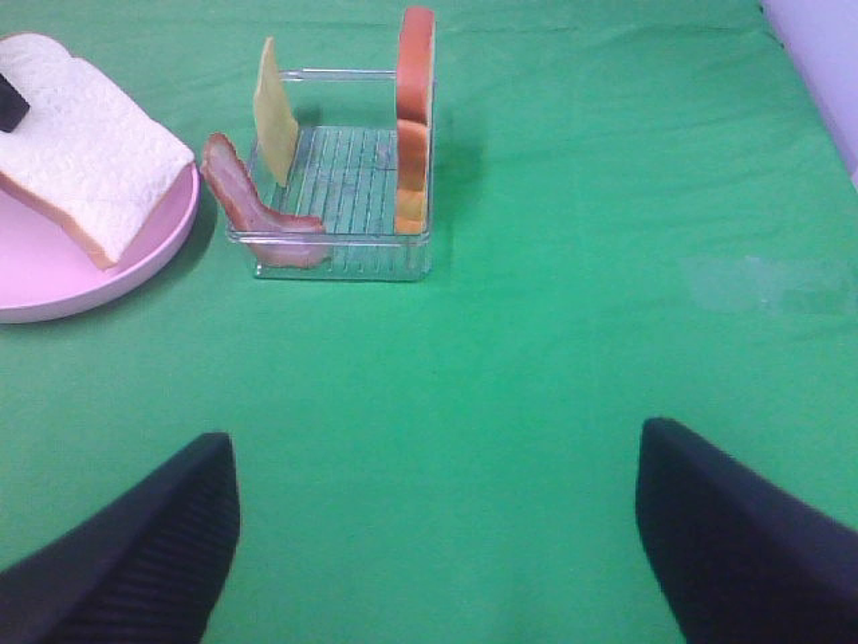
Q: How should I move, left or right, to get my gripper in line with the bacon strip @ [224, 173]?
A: left
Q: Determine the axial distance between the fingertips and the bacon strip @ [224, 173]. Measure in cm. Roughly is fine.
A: roughly 33 cm
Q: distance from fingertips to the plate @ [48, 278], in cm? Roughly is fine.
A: roughly 42 cm
